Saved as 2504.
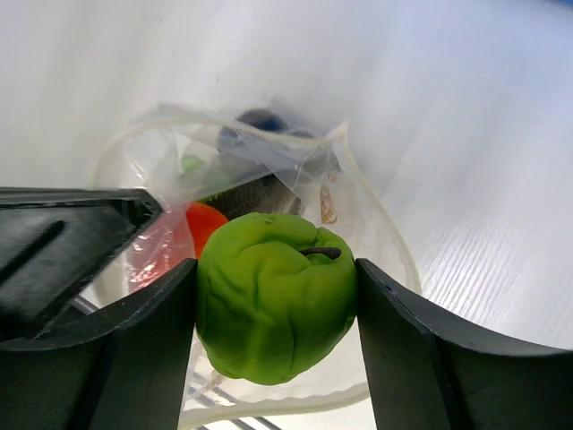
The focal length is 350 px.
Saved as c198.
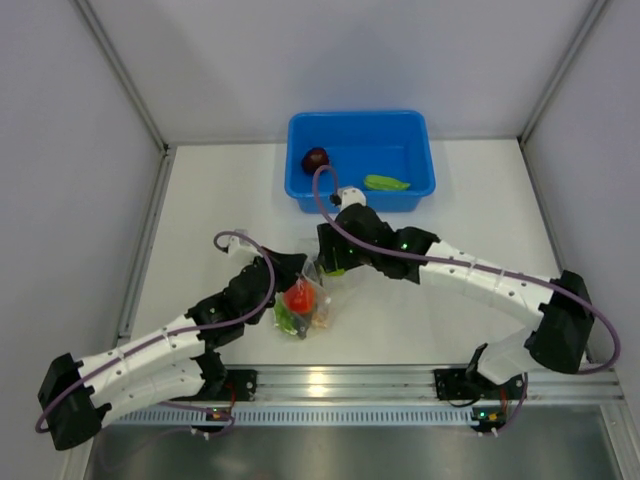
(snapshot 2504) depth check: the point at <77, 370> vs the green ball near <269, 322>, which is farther the green ball near <269, 322>
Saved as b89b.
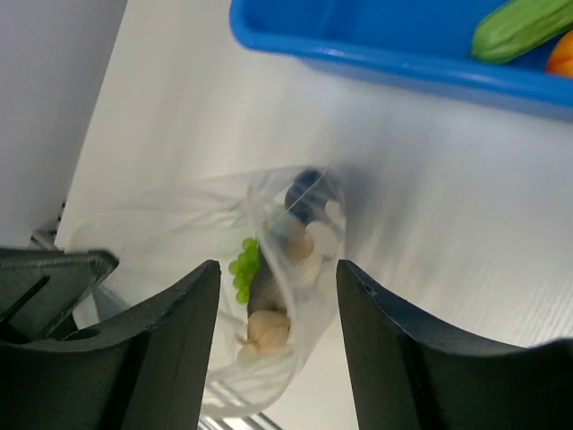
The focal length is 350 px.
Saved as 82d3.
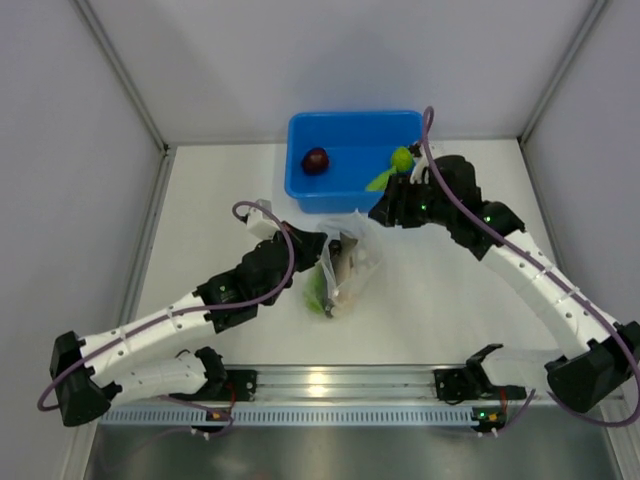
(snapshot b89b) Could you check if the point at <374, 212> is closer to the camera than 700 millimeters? yes
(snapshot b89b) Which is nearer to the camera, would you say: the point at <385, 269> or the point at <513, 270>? the point at <513, 270>
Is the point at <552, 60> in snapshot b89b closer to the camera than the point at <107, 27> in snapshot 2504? yes
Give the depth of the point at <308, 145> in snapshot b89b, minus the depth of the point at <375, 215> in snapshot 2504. 137 millimeters
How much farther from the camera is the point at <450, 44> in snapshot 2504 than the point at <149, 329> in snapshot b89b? 202 millimeters
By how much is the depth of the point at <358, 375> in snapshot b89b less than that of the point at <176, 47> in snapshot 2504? 230 millimeters
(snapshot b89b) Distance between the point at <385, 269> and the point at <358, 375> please approx. 287 millimeters
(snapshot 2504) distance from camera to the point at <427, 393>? approx. 74 millimeters
